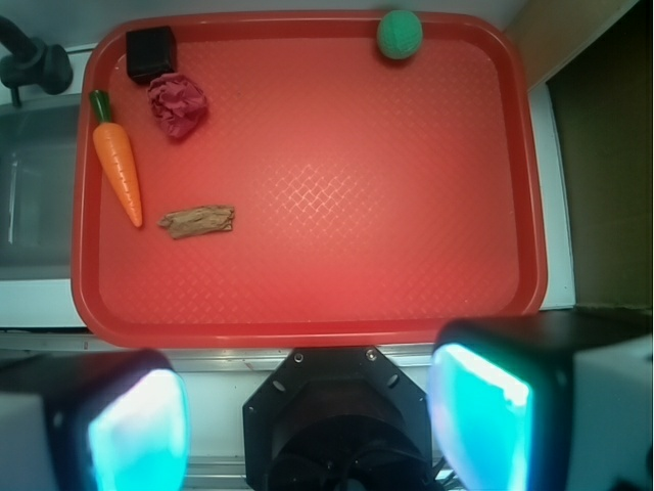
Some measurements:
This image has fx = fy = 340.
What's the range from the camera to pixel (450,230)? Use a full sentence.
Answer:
From where the picture was taken, pixel (450,230) is about 28.8 cm away.
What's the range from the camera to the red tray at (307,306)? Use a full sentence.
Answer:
From where the picture was taken, the red tray at (307,306) is about 28.0 cm away.
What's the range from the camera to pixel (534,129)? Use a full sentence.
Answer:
From where the picture was taken, pixel (534,129) is about 30.2 cm away.
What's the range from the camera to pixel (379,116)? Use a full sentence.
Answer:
From where the picture was taken, pixel (379,116) is about 29.7 cm away.
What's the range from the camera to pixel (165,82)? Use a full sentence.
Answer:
From where the picture was taken, pixel (165,82) is about 26.6 cm away.
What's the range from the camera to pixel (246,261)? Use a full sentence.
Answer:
From where the picture was taken, pixel (246,261) is about 28.3 cm away.
